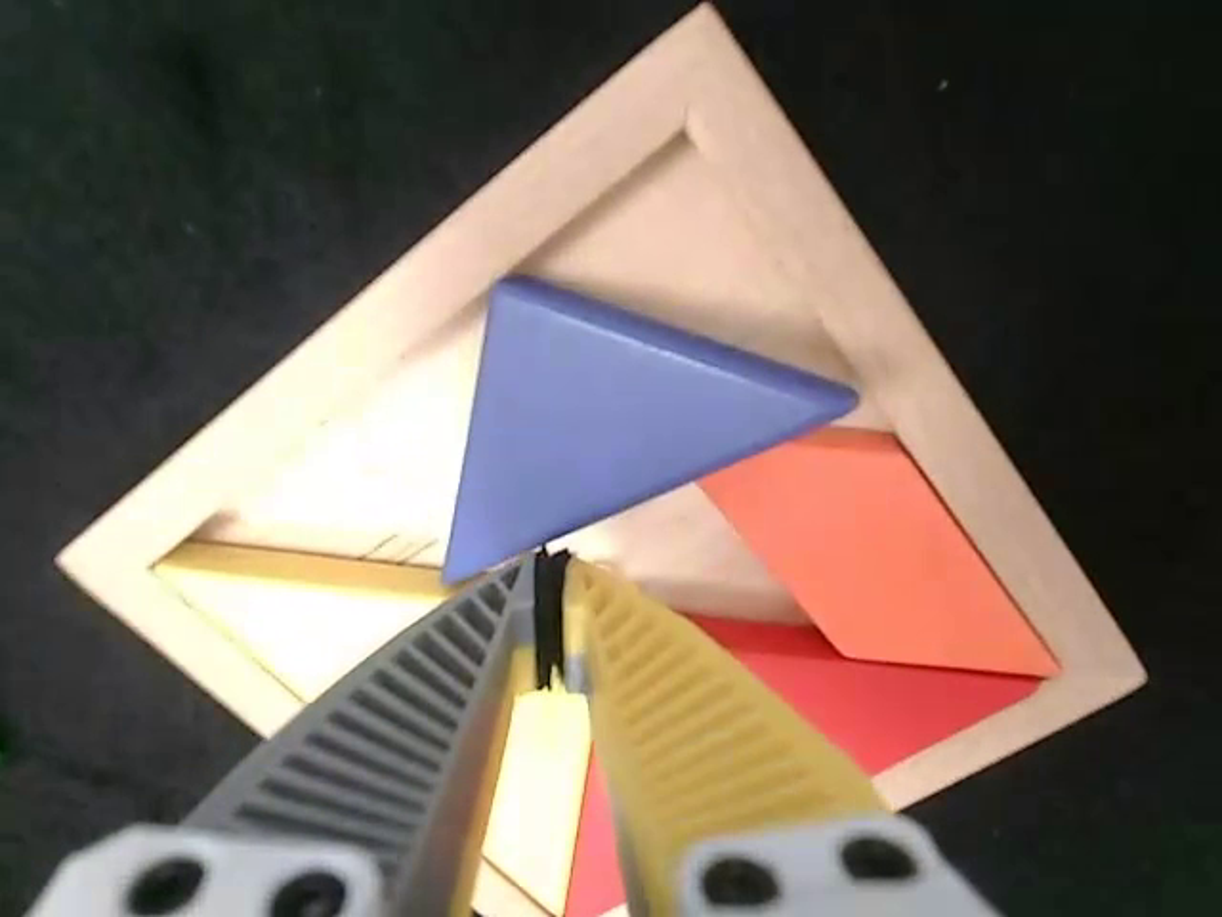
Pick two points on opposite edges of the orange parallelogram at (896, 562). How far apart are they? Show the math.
Actual size ≈ 2.5 cm
Edge pixels: (814, 624), (953, 520)
Size in the image = √((953 − 814)² + (624 − 520)²) = 174 px
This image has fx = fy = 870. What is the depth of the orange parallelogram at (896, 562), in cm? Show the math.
Depth = focal length × actual size ÷ size in the image = 870 × 2.5 ÷ 174 = 12.5 cm
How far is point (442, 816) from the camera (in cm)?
8.3
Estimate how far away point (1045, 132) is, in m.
0.107
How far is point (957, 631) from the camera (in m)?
0.131
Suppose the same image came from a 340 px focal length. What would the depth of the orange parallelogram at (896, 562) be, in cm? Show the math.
Depth = focal length × actual size ÷ size in the image = 340 × 2.5 ÷ 174 = 4.9 cm
